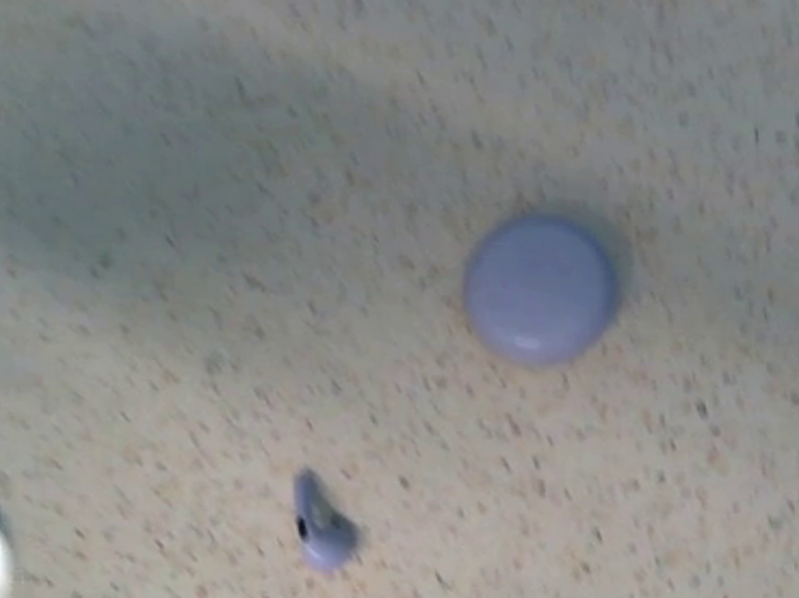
> If fog creeps into the image from the bottom edge, which of the round purple disc or the earbud at pixel (325,534) is swallowed first?
the earbud
> Sweeping your gaze from the left side of the picture, which of the earbud at pixel (325,534) or the round purple disc would you notice later?
the round purple disc
> After rotating the frame by 180°, which direction from the round purple disc, right or left, would you look to find the earbud at pixel (325,534)?
right
